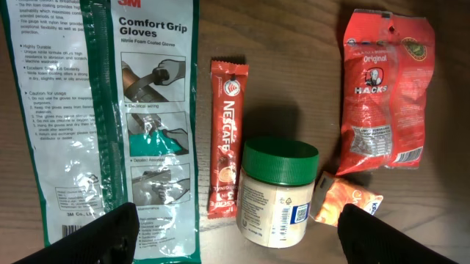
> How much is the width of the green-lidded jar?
60mm
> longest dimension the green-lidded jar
95mm
